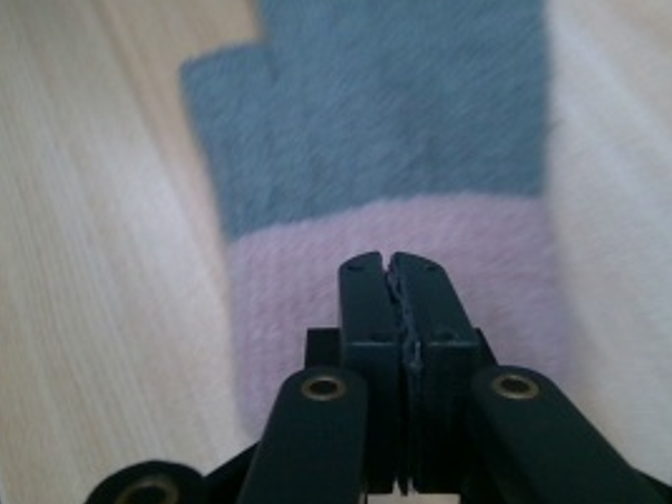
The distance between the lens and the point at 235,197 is 16.2 cm.
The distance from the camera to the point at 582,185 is 14.5 cm.
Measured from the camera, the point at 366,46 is 16.4 cm away.
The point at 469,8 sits 16.2 cm from the camera.
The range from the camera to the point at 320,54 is 16.7 cm.
